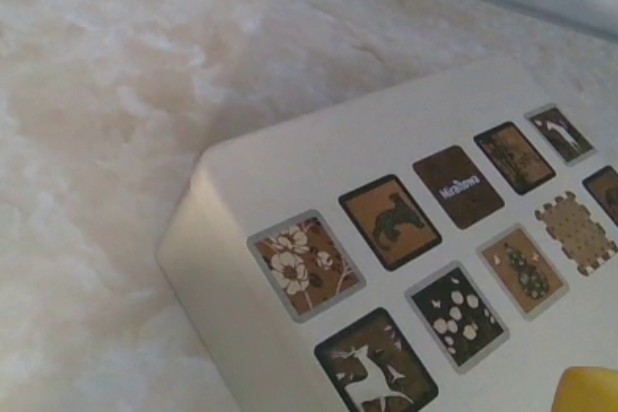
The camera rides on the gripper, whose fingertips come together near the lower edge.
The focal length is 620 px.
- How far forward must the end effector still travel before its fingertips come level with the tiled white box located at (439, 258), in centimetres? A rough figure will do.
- Around 16 centimetres forward.
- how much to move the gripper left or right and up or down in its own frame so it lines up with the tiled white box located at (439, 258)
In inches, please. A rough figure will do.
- You'd move 3 inches to the right and 3 inches down.
